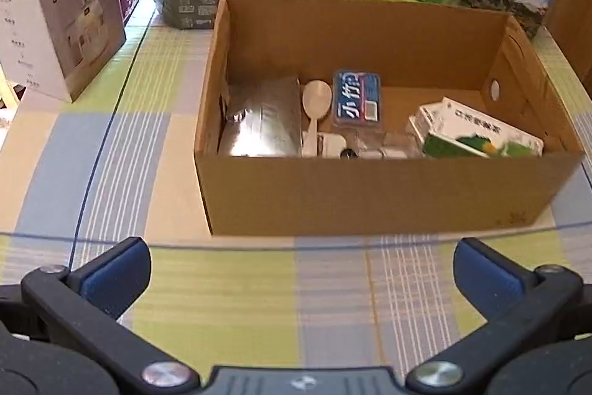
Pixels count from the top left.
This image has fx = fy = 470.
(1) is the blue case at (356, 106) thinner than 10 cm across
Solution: Yes.
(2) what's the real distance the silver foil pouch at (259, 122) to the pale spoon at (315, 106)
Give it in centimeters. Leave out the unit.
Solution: 8.7
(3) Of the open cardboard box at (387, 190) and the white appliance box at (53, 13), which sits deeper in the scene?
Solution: white appliance box
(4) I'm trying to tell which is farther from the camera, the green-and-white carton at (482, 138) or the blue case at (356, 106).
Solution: blue case
